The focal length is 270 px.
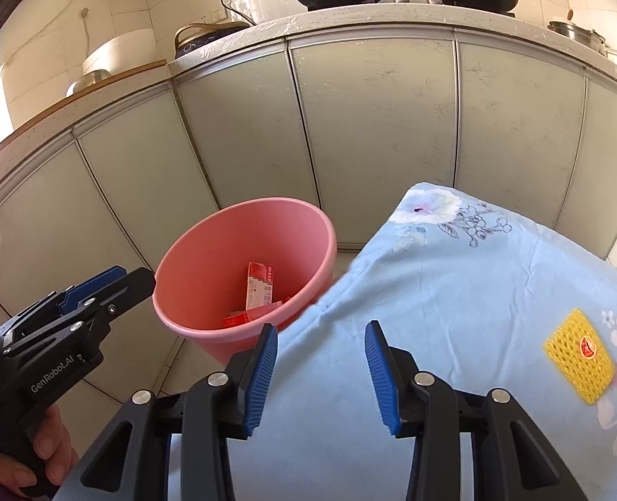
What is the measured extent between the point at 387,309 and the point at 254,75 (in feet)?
2.175

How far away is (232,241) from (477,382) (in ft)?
1.182

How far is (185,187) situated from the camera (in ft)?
2.494

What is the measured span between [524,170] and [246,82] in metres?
0.789

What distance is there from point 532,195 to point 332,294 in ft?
2.427

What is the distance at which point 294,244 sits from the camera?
0.386 m

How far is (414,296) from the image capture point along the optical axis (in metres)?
0.215

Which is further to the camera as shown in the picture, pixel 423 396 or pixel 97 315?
pixel 97 315

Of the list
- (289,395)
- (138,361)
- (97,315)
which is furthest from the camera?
(138,361)

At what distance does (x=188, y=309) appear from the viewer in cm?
32.4

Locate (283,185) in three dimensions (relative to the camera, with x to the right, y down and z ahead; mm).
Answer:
(-78, -203, 804)

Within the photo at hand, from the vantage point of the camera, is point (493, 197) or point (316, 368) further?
point (493, 197)

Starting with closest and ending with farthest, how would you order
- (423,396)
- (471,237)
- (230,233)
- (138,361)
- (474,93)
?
(423,396) → (471,237) → (230,233) → (474,93) → (138,361)

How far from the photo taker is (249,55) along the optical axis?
21.20 inches

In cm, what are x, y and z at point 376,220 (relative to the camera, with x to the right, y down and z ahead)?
(20.9, -9.4, 79.9)

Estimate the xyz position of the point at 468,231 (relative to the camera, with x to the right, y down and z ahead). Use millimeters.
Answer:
(166, -21, 242)

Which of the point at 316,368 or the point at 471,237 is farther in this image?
the point at 471,237

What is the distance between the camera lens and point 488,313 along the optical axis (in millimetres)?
184

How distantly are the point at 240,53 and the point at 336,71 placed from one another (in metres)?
0.257

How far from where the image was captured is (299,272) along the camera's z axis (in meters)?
0.415

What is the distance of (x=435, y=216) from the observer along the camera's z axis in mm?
264

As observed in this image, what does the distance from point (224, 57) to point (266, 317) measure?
0.693 m

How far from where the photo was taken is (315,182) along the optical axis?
2.520 feet
